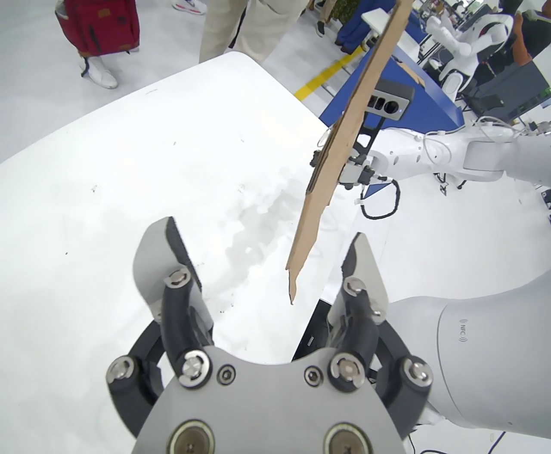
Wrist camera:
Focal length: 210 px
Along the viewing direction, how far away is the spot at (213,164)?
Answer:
About 44.9 cm.
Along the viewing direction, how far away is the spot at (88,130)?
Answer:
About 36.4 cm.
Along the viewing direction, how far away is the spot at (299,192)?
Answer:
About 52.3 cm.
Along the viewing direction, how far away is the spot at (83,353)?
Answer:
About 26.6 cm.
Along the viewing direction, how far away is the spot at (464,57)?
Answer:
About 148.7 cm.
